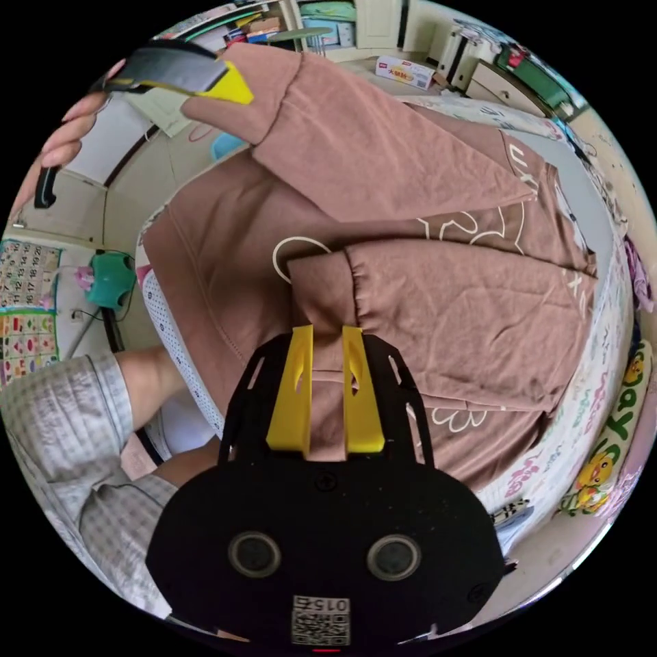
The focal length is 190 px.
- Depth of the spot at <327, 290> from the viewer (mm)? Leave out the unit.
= 185
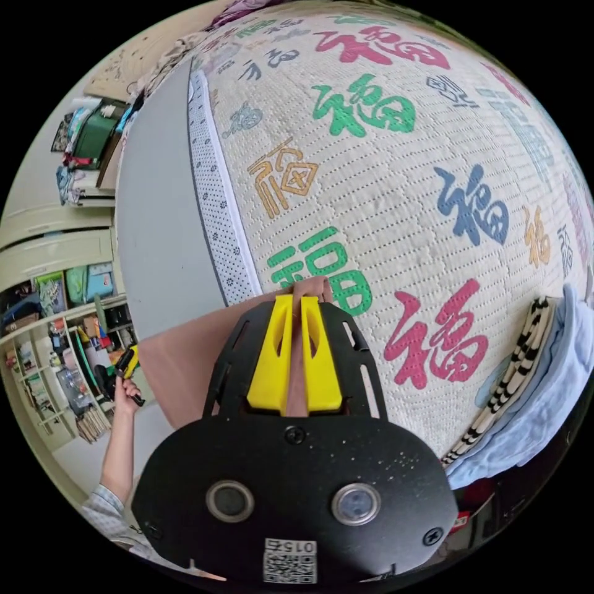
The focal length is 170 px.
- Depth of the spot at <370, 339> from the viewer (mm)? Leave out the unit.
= 199
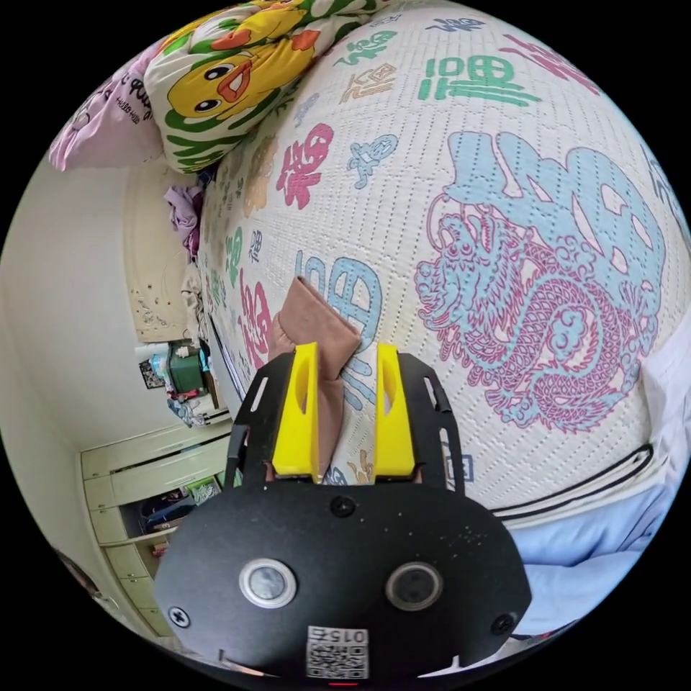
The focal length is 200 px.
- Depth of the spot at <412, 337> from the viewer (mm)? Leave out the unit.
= 181
